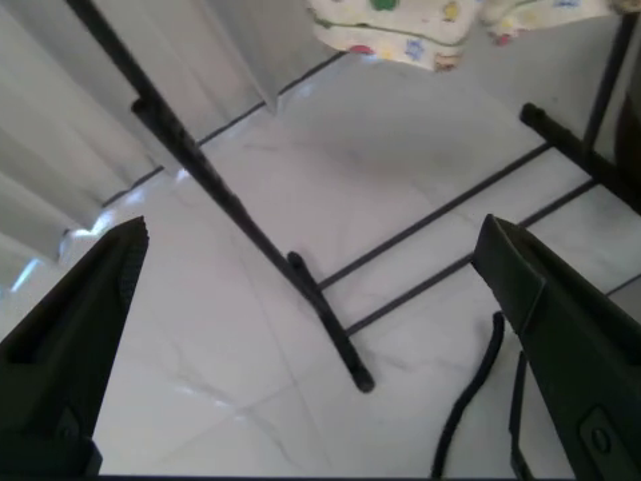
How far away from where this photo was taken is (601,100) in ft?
2.988

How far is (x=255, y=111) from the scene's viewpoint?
4.736ft

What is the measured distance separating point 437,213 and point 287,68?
695 mm

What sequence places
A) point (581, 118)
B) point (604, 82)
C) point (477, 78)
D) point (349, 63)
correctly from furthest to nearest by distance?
point (349, 63) → point (477, 78) → point (581, 118) → point (604, 82)

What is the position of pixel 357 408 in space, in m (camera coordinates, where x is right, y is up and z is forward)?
(0.076, -0.360, 0.946)

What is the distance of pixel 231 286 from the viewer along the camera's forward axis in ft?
3.844

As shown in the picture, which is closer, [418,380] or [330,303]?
[418,380]

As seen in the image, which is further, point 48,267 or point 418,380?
point 48,267

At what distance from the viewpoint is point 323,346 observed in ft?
3.373

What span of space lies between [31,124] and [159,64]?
0.385 m

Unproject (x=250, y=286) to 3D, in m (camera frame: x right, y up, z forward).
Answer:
(-0.190, -0.124, 1.157)

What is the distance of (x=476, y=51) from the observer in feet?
4.335

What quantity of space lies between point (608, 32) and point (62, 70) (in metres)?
1.418

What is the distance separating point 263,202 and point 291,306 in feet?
1.133

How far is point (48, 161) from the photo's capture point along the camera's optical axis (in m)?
1.209

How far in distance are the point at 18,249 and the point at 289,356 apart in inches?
37.45

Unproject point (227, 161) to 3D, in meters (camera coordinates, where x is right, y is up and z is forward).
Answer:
(-0.302, 0.257, 1.391)

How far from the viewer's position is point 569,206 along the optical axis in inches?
40.58

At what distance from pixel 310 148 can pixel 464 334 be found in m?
0.688

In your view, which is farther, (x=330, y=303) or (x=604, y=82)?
(x=330, y=303)

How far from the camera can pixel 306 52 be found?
55.43 inches

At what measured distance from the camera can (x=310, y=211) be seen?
1.220 m

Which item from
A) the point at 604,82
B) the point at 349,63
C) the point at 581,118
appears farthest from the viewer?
the point at 349,63
